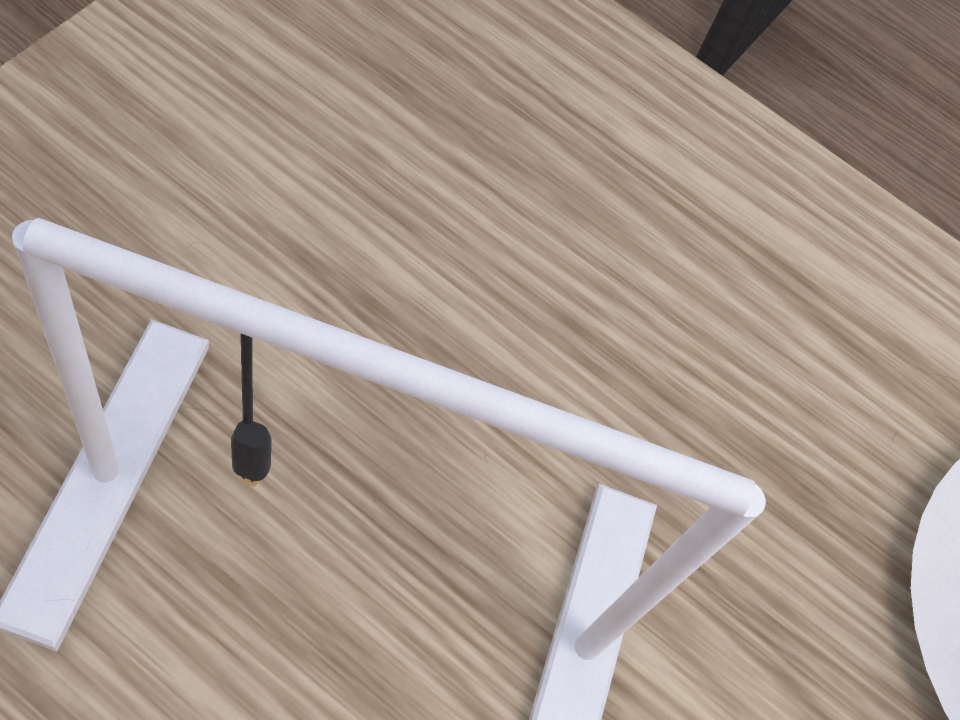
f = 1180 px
Of the plug seen at x=251, y=452 and the spot at x=41, y=147, nearest the camera position is the plug seen at x=251, y=452.
The spot at x=702, y=492 sits 358 mm from the camera.
Out of the spot at x=796, y=71 and the spot at x=576, y=631, the one further from the camera is the spot at x=796, y=71.
